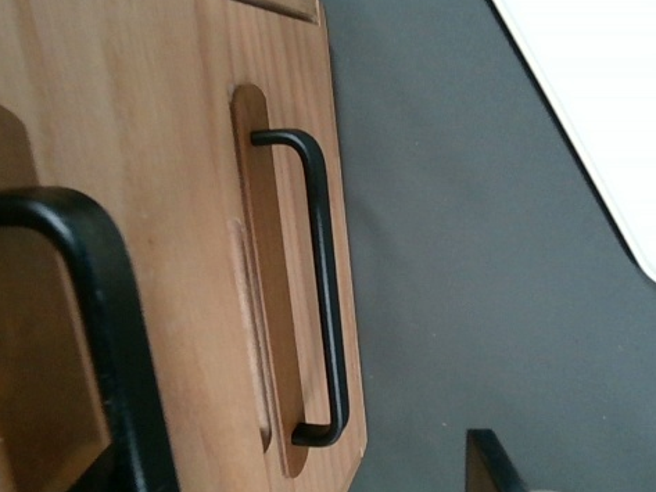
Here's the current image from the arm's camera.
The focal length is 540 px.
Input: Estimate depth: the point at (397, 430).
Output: 17.0 inches
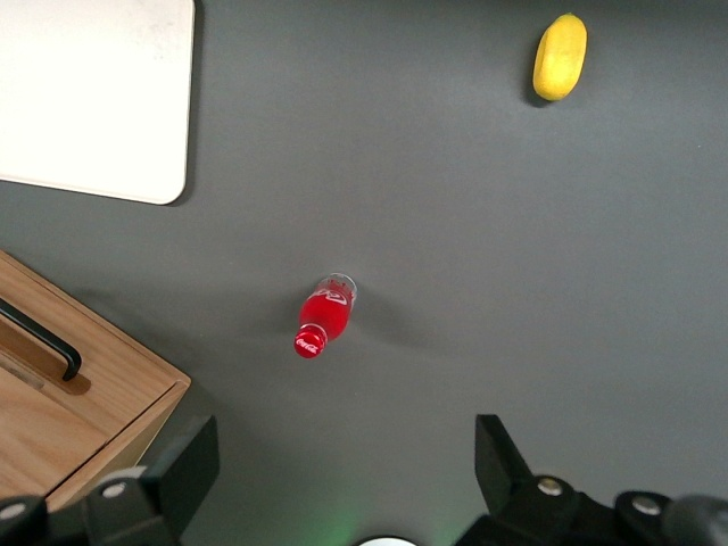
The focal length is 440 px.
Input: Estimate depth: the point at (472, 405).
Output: 24.3 inches
